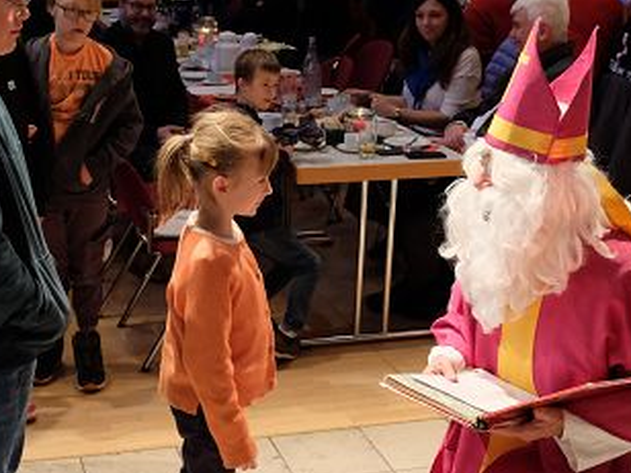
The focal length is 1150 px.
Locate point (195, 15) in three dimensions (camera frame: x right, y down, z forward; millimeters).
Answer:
(-885, -1625, 8488)

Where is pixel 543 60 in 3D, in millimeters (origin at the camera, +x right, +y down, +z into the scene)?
(853, -660, 4474)

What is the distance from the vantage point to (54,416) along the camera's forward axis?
382 cm

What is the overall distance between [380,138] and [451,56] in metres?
0.69

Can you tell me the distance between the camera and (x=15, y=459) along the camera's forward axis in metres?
2.32

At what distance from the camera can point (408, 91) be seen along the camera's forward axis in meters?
5.59

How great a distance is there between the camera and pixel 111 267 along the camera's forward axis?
210 inches

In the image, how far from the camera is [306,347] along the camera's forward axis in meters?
4.52

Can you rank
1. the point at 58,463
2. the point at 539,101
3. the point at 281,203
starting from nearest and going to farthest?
the point at 539,101 → the point at 58,463 → the point at 281,203

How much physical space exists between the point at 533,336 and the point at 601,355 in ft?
0.44

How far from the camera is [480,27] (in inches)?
252

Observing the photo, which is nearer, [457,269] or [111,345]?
[457,269]

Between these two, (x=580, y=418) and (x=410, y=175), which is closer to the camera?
(x=580, y=418)

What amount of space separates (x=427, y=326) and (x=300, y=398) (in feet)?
3.11

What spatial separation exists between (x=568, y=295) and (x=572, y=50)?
8.48ft

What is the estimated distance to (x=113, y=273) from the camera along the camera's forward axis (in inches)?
207

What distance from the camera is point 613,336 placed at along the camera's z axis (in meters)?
2.20

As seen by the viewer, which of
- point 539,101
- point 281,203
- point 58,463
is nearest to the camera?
point 539,101

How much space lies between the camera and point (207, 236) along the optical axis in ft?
7.75

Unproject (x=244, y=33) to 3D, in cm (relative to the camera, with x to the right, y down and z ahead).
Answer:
(-45, -127, 724)

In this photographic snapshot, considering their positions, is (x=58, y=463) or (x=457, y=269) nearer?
(x=457, y=269)

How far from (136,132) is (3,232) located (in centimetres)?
213

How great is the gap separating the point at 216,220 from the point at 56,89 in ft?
5.74
